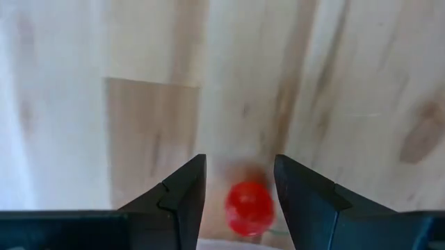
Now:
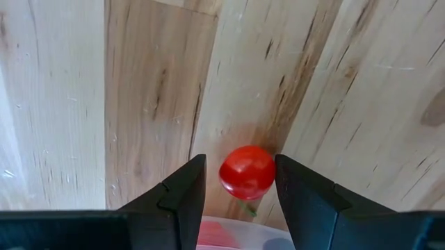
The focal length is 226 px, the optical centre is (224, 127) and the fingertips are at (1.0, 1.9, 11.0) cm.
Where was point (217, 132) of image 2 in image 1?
[212, 173]
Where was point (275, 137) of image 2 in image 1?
[268, 173]
